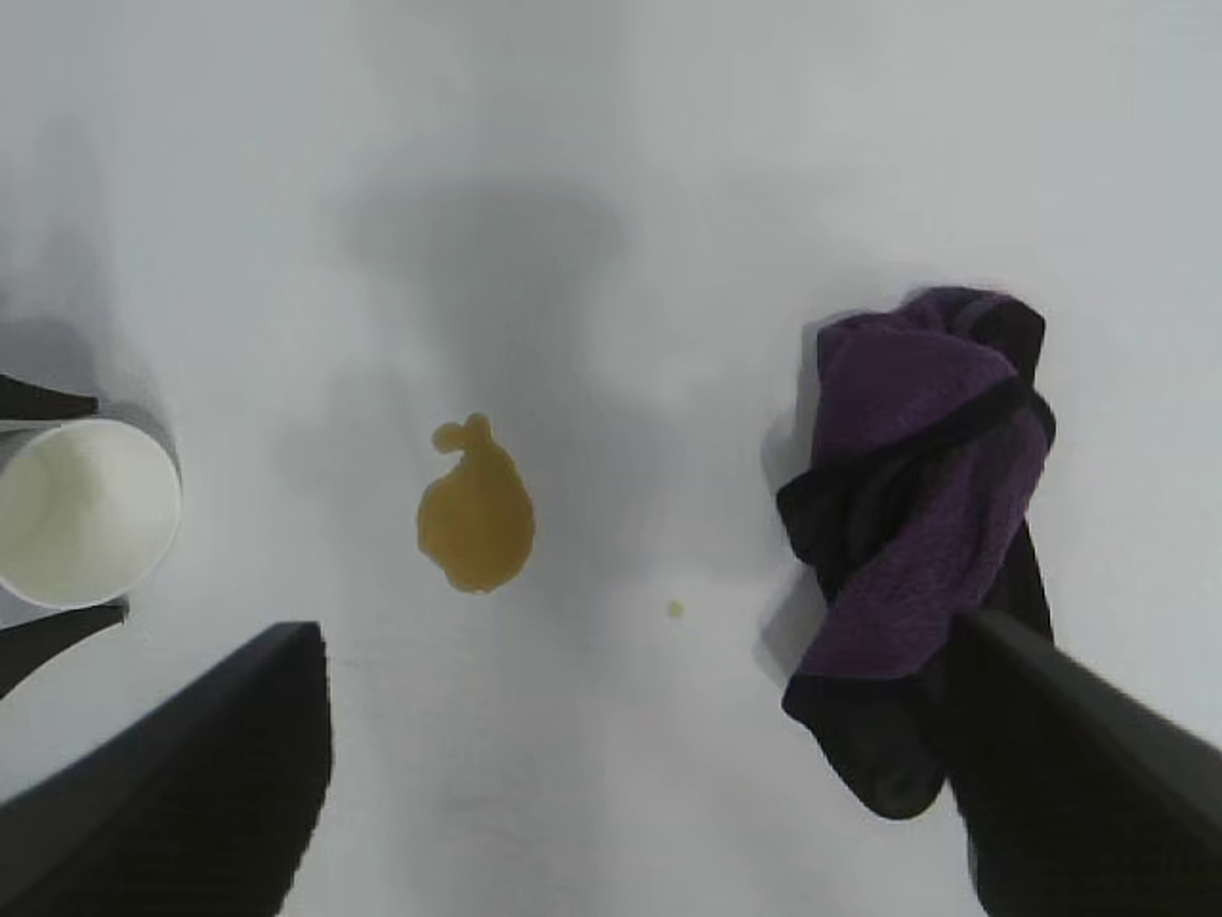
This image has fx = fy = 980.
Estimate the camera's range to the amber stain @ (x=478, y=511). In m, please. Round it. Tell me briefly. I'd estimate 0.32 meters.
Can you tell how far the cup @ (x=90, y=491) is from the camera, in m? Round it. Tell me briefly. It's roughly 0.37 meters from the lens.
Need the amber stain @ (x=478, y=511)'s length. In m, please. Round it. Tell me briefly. My estimate is 0.06 meters.
